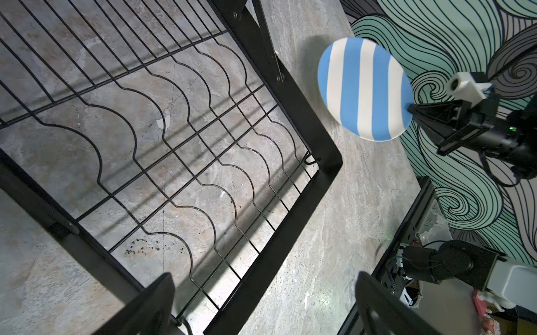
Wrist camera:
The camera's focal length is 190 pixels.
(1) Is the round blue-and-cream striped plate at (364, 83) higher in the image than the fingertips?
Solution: Yes
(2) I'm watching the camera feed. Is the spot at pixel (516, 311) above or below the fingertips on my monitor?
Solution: Below
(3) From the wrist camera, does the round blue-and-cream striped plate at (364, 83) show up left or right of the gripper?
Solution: Right
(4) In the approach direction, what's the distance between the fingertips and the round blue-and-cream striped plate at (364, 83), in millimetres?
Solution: 349 millimetres
